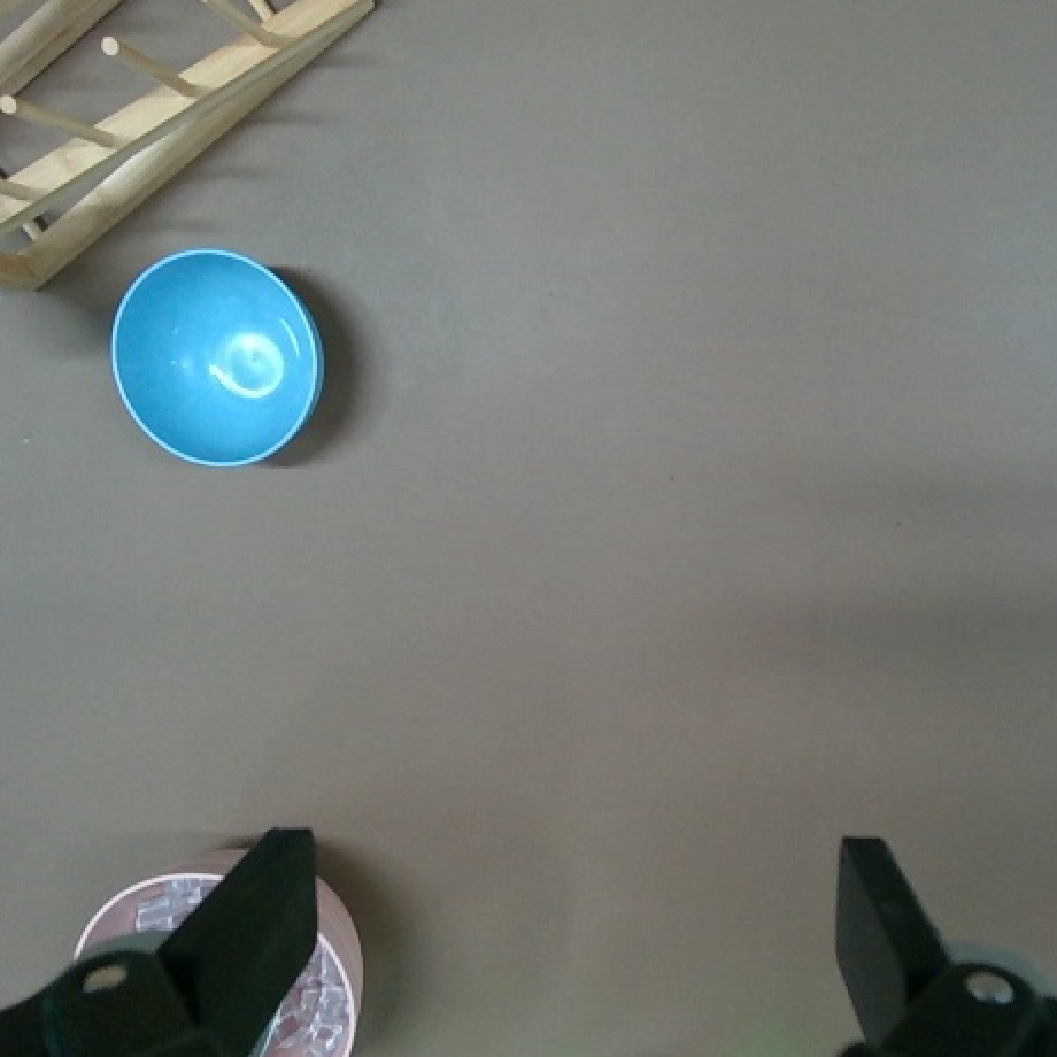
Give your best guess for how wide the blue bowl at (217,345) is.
13.5 centimeters.
